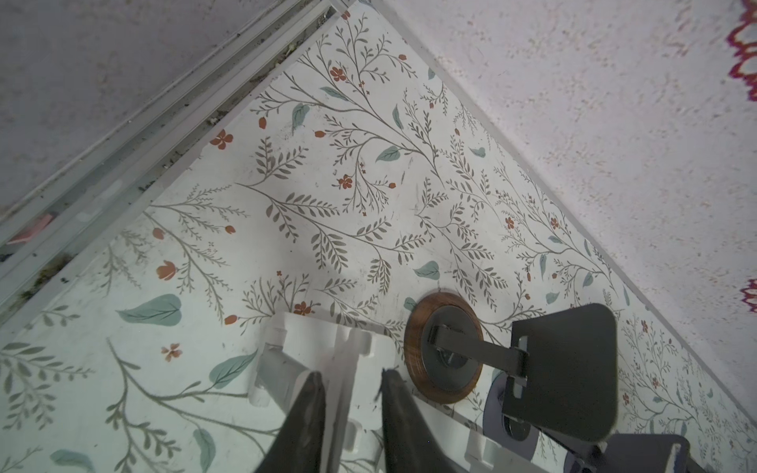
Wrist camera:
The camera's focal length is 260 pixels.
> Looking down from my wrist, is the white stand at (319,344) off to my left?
Yes.
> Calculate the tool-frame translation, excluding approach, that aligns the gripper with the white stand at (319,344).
2.6 centimetres to the left / 7.6 centimetres down.
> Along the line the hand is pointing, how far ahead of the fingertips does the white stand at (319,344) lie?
8.7 centimetres.
